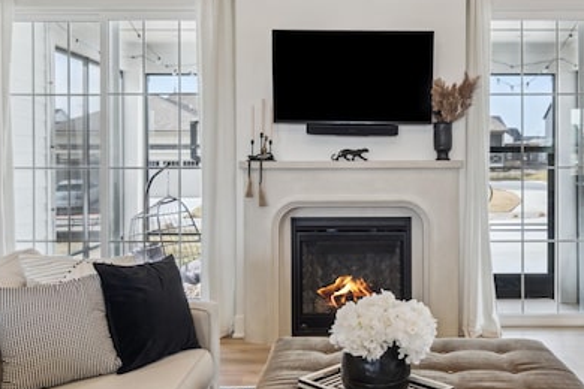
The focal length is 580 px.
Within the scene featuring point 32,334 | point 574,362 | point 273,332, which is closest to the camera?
point 32,334

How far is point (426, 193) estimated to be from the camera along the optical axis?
406cm

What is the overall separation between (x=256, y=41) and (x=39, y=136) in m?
1.95

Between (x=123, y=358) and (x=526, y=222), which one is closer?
(x=123, y=358)

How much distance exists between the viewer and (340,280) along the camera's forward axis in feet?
13.7

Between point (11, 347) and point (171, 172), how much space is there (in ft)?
8.70

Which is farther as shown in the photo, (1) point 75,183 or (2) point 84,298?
(1) point 75,183

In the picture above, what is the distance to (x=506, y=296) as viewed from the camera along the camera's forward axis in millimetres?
4469

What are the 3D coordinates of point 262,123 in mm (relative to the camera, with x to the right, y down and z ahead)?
(-206, -527, 4288)

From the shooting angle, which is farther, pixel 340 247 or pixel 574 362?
pixel 340 247

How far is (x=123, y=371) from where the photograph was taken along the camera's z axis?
90.6 inches

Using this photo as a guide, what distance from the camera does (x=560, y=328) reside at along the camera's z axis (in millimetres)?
4316

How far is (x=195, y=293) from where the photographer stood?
470 centimetres

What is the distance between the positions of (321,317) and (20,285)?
2.26 meters

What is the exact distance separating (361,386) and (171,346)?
0.89 meters

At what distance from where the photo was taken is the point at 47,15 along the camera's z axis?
15.5 ft

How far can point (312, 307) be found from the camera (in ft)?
14.0

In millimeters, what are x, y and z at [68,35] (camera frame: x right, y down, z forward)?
(-1766, -1279, 4795)

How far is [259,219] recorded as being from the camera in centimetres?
419

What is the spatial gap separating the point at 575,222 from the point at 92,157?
3.89 meters

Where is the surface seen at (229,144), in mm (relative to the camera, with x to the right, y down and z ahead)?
(-459, -384, 4444)

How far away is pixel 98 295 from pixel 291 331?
213 centimetres

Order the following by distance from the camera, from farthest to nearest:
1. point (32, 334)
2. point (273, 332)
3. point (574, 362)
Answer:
point (273, 332)
point (574, 362)
point (32, 334)
